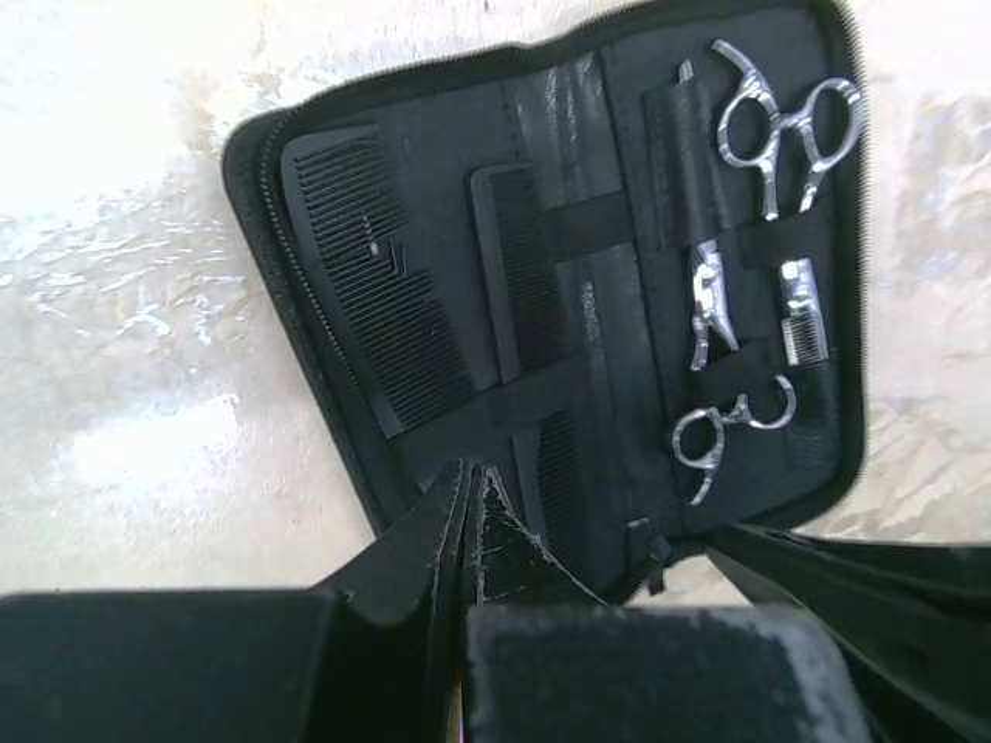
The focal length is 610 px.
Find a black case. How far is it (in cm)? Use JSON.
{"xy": [548, 138], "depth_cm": 19.5}
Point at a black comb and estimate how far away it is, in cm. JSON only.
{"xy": [387, 313], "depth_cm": 19.5}
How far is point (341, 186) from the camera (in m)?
0.179
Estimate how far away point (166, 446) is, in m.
0.195
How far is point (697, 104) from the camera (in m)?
0.202
